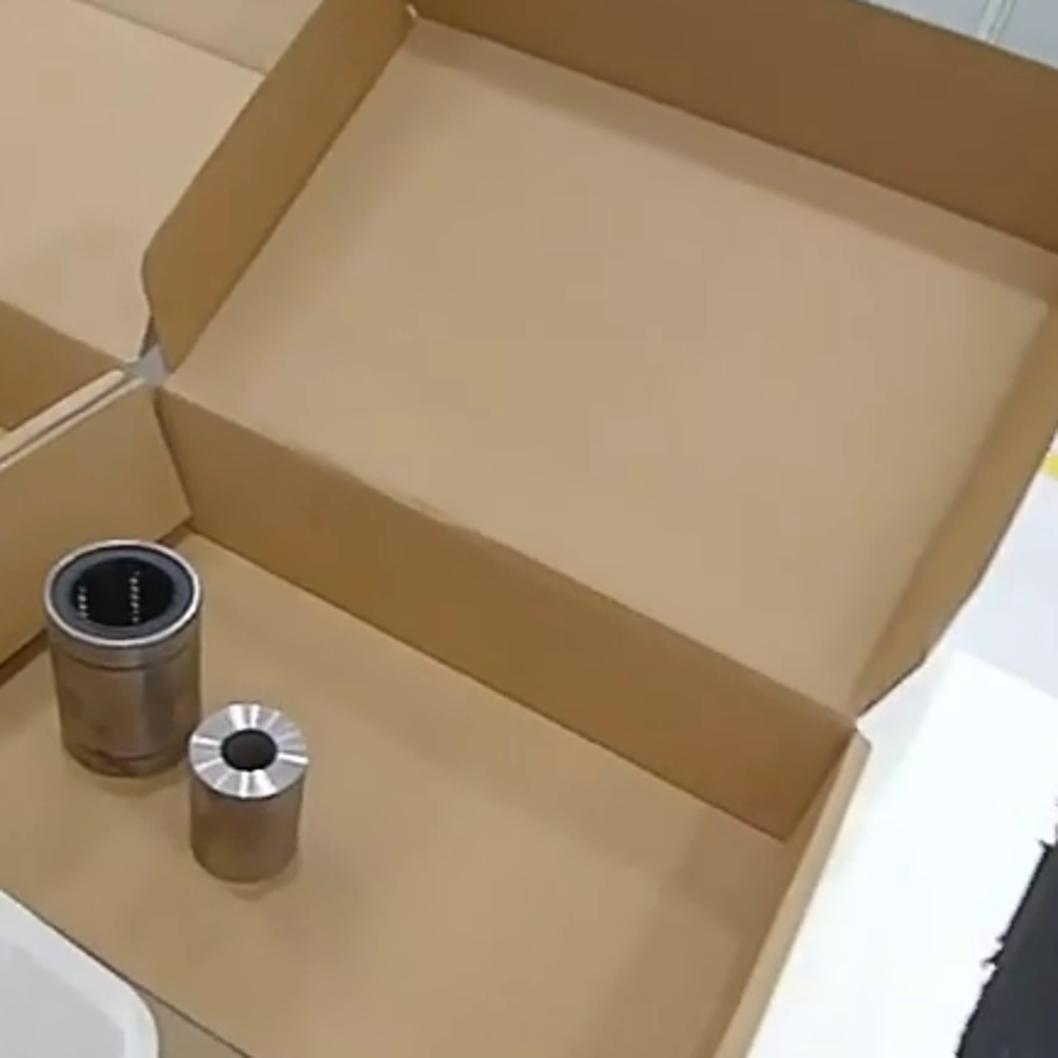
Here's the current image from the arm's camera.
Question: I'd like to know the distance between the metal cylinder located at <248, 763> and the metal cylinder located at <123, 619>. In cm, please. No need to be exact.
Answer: 7 cm

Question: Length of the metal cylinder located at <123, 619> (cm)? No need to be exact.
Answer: 8 cm

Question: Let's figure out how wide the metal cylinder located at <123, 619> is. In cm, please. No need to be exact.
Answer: 5 cm

